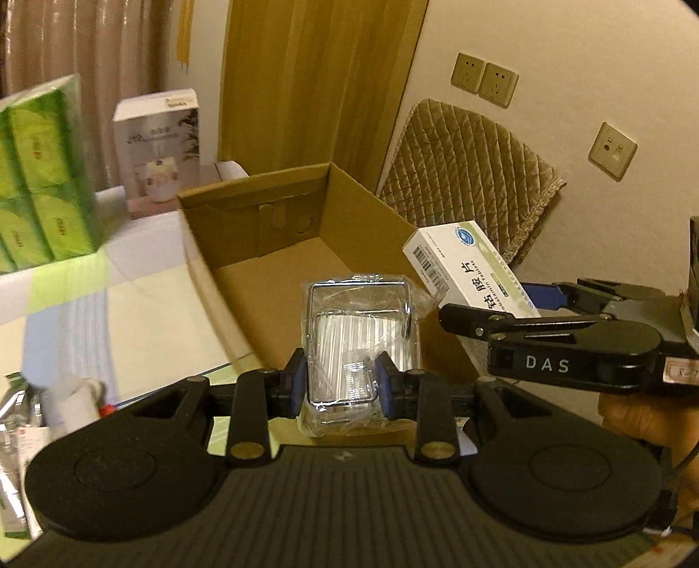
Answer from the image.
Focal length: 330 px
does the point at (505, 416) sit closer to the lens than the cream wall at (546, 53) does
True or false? true
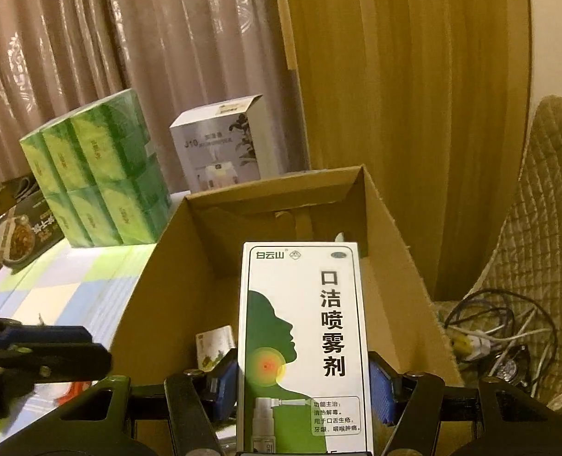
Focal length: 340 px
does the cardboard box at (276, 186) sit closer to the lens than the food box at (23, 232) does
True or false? true
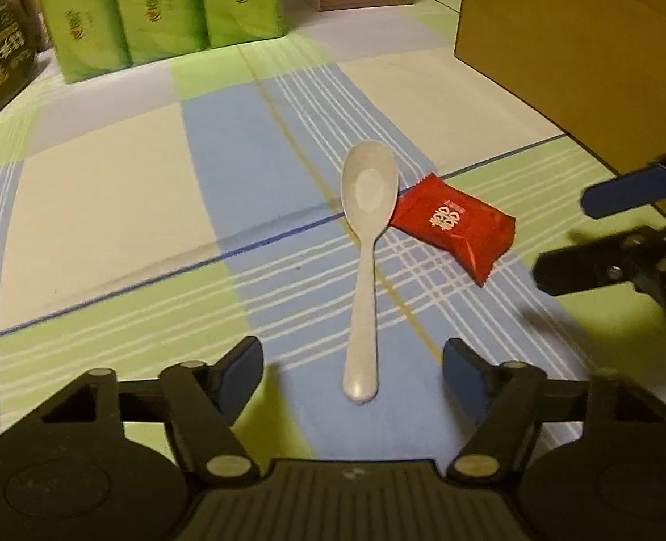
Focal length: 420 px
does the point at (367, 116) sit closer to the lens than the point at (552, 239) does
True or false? false
